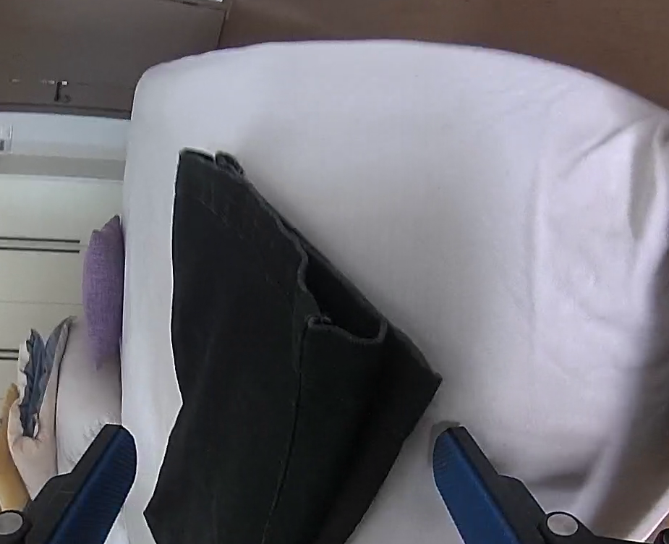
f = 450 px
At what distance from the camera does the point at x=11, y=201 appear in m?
2.18

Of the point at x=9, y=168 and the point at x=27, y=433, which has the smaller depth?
point at x=27, y=433

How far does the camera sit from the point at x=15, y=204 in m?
2.20

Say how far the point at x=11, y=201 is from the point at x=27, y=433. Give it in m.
1.73

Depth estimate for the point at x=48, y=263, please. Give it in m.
2.43

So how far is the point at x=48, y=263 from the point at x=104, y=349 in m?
1.64

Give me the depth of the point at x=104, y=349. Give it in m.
1.26

